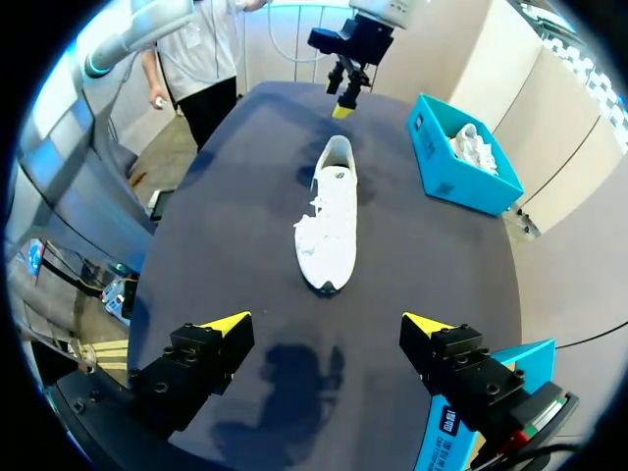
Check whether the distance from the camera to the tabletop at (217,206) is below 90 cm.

yes

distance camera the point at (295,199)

43.5 cm

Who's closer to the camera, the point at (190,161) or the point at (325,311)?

the point at (325,311)

